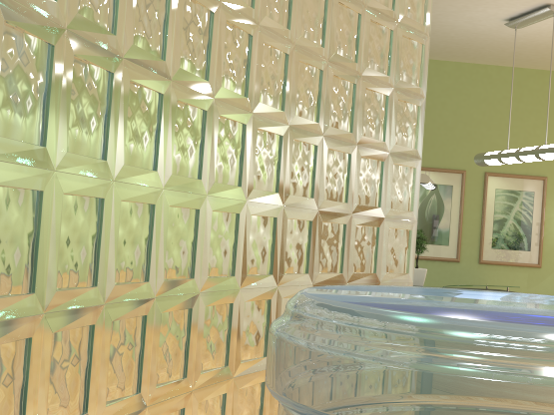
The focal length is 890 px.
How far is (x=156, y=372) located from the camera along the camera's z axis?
1.66 m

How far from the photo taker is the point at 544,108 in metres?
9.49

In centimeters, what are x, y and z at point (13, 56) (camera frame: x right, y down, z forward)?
(-33, -19, 115)

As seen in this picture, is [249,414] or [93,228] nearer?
[93,228]

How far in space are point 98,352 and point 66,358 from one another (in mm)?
101

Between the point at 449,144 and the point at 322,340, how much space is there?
925 cm

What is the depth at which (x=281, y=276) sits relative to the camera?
2.20m

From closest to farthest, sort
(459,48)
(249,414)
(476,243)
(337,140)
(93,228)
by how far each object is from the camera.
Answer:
(93,228)
(249,414)
(337,140)
(459,48)
(476,243)

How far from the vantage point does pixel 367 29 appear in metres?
2.55

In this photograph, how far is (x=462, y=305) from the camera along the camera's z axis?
18.3 inches

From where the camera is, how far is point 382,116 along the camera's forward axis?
2.66 m

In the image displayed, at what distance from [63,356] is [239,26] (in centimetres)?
88

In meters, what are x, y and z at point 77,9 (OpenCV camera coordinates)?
(-0.28, -0.28, 1.30)

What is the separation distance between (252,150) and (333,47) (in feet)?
1.70

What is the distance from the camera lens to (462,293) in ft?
1.89

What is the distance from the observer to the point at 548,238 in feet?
31.0

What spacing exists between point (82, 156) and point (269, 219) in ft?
2.74

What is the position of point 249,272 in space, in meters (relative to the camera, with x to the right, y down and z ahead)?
(-0.06, 0.15, 2.06)

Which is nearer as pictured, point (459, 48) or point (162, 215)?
point (162, 215)

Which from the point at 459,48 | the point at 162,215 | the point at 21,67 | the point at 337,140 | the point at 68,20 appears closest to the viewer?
the point at 21,67

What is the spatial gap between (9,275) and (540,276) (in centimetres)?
890

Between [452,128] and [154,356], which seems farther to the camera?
[452,128]

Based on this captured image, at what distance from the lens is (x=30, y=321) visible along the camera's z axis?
123 cm
